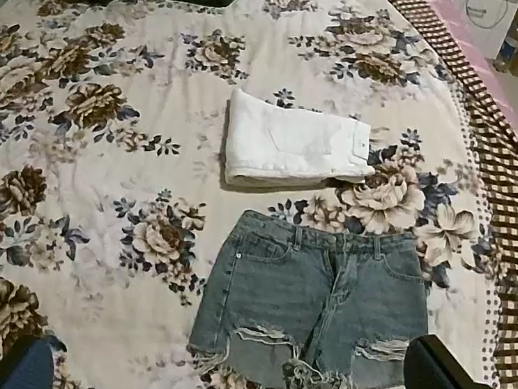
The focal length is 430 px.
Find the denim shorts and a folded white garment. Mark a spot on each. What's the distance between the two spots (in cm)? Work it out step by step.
Denim shorts: at (311, 297), depth: about 85.1 cm
Folded white garment: at (292, 148), depth: about 99.5 cm
Offset across the image: about 32.4 cm
Depth offset = 99.5 - 85.1 = 14.4 cm
Distance = sqrt(offset across the image^2 + depth offset^2) = sqrt(32.4^2 + 14.4^2) = 35.5 cm
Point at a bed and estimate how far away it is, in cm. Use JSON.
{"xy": [84, 156], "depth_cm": 105.6}
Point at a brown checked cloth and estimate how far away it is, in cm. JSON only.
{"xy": [503, 186], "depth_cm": 94.5}
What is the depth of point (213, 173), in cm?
101.3
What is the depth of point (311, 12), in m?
1.38
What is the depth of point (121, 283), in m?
0.88
